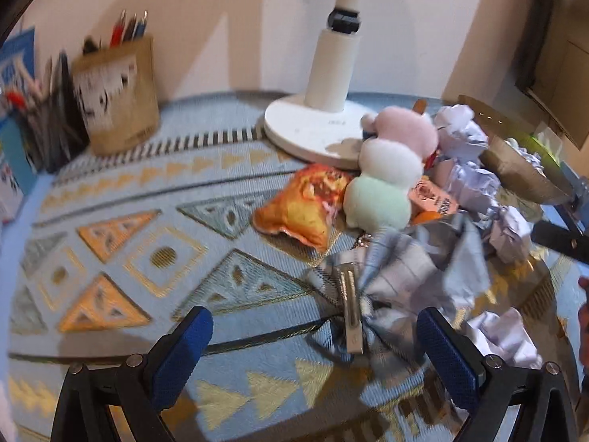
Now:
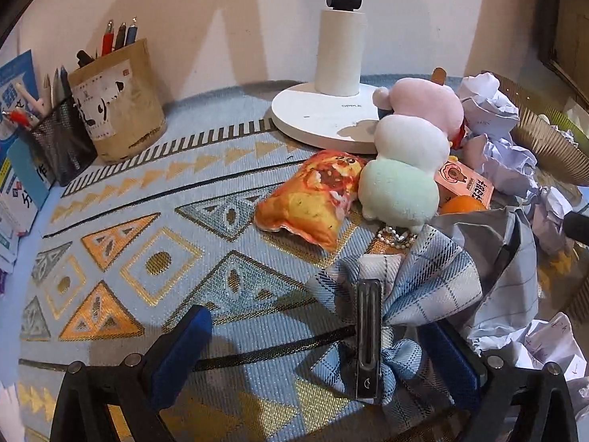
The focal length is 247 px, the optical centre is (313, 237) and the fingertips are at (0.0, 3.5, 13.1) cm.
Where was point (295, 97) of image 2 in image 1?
[287, 110]
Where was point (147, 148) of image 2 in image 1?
[141, 144]
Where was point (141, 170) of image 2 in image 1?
[138, 167]
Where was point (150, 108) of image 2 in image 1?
[149, 105]
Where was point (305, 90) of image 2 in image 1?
[296, 103]
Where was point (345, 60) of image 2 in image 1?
[336, 80]
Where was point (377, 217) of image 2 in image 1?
[358, 226]
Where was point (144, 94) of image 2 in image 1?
[145, 90]
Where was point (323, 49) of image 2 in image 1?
[317, 67]
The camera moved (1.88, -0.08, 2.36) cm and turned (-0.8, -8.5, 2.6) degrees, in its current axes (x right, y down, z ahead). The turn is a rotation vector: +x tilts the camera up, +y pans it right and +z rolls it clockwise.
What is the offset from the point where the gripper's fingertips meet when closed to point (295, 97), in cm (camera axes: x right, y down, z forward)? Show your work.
Same point in image 1: (287, 110)
Lens distortion: too large to triangulate
Depth ≈ 22.6 cm
Right of the camera ≈ -1.9 cm
Down from the camera ≈ -14.6 cm
Offset = (right, down, depth) − fingertips = (-1.9, -14.6, 22.6) − (0.0, 3.5, 13.1) = (-1.9, -18.1, 9.5) cm
If I closed now, would that point be between the fingertips? no
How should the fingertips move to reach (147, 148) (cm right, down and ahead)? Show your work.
Same point in image 1: (141, 144)
Lens distortion: large, but it has little effect on this depth
With the camera's turn undone = (141, 144) rotated by (0.8, 8.5, -2.6) degrees = (186, 155)
Disparity in x = 186 − 147 = 39 px
Pixels from centre = 186 − 313 = -127 px
Depth = (focal length × move right − pixels from centre × move ahead) / disparity = (247 × 1.88 − (-127) × 2.36) / 39 = (464.36 − (-299.72)) / 39 = 764.08 / 39 = 19.6 cm
Right of the camera ≈ -16.9 cm
Down from the camera ≈ -9.1 cm
Offset = (right, down, depth) − fingertips = (-16.9, -9.1, 19.6) − (0.0, 3.5, 13.1) = (-16.9, -12.6, 6.5) cm
If I closed now, would that point be between the fingertips? no
